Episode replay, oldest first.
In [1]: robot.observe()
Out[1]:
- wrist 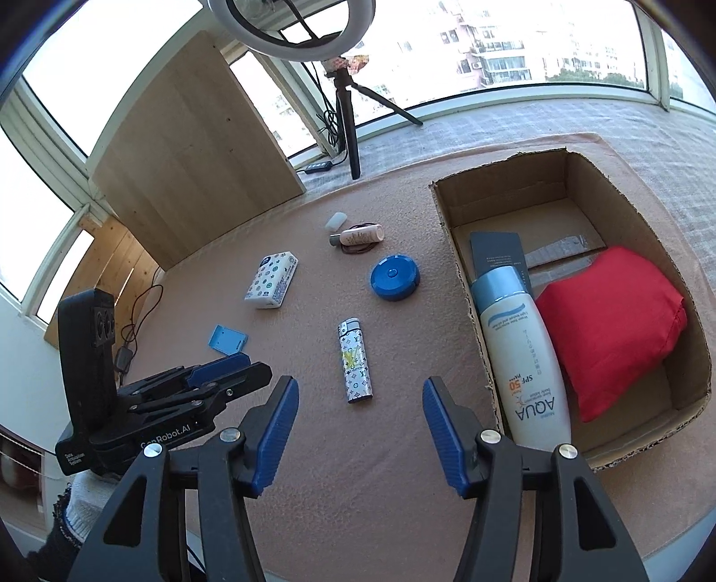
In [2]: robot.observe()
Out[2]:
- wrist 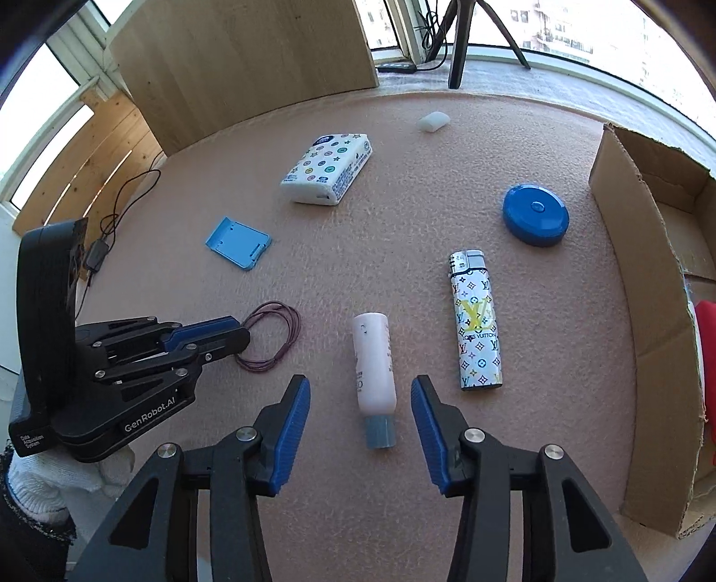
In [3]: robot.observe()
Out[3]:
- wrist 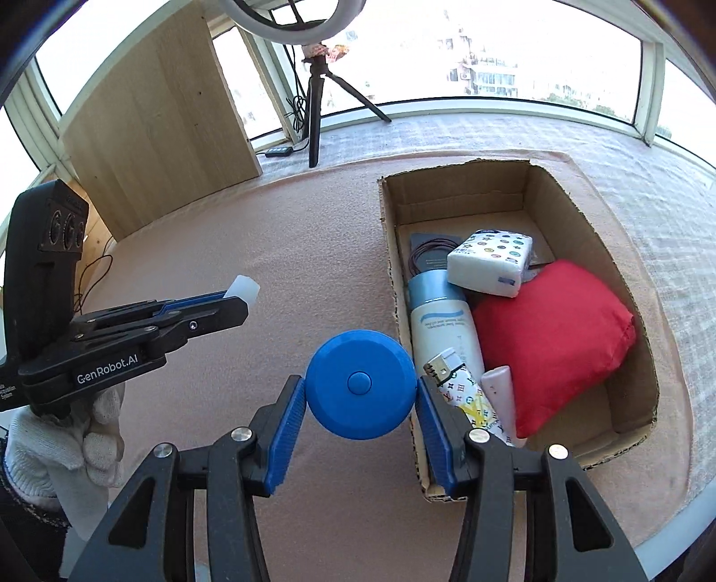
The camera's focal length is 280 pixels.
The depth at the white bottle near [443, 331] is 0.180 m.
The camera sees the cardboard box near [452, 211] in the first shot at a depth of 0.262 m.
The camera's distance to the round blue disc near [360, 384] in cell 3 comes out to 0.114 m.
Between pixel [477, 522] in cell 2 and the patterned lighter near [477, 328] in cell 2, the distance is 0.108 m.
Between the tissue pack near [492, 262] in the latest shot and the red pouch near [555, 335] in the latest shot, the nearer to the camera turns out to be the red pouch.
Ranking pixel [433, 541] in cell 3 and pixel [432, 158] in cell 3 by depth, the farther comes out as pixel [432, 158] in cell 3.
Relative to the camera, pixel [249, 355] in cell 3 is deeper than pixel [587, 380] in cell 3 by 0.135 m.
